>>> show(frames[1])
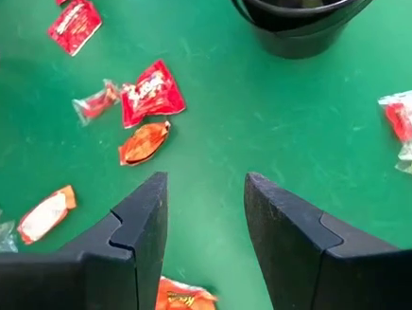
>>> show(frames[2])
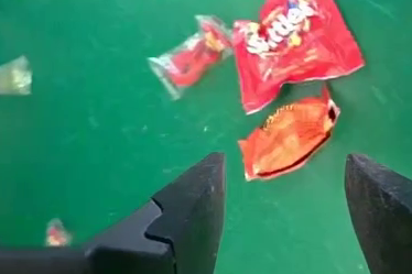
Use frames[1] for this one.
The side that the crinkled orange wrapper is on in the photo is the left.
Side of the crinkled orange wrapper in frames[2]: right.
